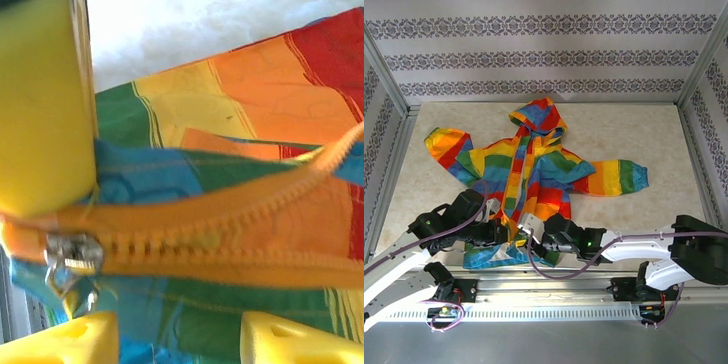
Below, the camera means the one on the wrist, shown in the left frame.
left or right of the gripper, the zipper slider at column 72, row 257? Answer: left
